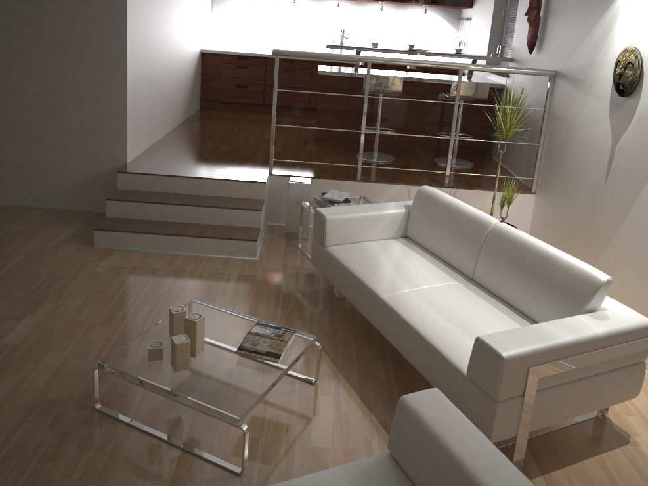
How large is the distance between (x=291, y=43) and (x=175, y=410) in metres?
6.21

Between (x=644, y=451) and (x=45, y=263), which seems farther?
(x=45, y=263)

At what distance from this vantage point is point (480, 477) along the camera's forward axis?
5.64 ft

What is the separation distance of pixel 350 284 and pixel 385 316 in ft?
1.28

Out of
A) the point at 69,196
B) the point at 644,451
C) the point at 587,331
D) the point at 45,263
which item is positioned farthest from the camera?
the point at 69,196

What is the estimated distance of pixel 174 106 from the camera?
622cm

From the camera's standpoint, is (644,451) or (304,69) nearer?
(644,451)

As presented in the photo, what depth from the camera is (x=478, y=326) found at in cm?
285

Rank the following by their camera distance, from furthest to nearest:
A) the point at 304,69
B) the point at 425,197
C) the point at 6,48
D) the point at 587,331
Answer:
the point at 304,69 > the point at 6,48 > the point at 425,197 > the point at 587,331

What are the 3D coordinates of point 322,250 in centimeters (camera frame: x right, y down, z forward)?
(-1, 4, 370)

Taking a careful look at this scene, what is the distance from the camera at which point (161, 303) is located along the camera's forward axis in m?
3.63

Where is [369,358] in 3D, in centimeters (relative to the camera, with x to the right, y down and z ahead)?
(25, 62, 327)

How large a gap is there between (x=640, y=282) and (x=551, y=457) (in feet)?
4.27

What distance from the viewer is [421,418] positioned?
193 cm

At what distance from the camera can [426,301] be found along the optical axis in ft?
10.0

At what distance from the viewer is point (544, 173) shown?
476cm

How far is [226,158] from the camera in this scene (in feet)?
17.2

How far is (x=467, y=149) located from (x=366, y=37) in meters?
2.72

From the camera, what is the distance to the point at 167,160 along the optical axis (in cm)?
501

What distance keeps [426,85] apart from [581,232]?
2.43 metres

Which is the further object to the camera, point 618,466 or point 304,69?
point 304,69

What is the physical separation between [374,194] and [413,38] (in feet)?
12.7

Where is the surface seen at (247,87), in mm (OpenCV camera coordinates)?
(-1020, -2061, 7466)
